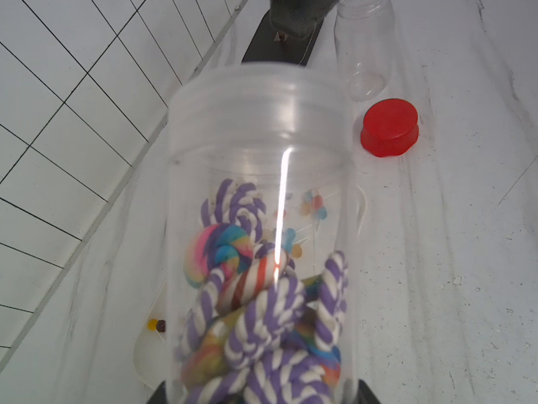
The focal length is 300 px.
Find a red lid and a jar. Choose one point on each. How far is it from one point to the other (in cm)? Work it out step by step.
Red lid: at (391, 130), depth ≈ 36.4 cm
Jar: at (262, 284), depth ≈ 6.3 cm
Difference in the image plane ≈ 20.2 cm
Depth difference = 36.4 - 6.3 = 30.1 cm
Distance = √(difference in the image plane² + depth difference²) = √(20.2² + 30.1²) = 36.2 cm
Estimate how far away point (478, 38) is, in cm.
41.6
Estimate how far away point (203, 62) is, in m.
0.596
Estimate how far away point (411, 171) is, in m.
0.367
